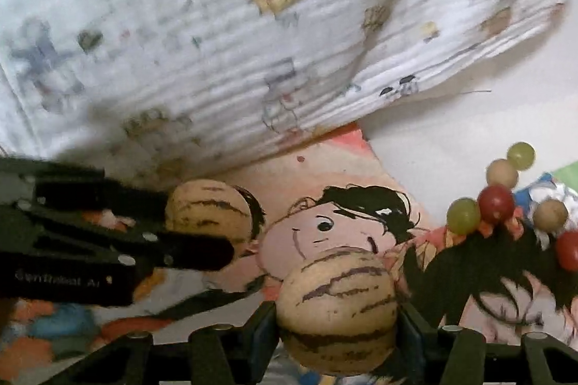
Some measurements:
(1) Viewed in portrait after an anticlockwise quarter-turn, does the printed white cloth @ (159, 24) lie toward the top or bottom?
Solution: Bottom
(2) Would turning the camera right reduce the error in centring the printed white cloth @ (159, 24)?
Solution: No
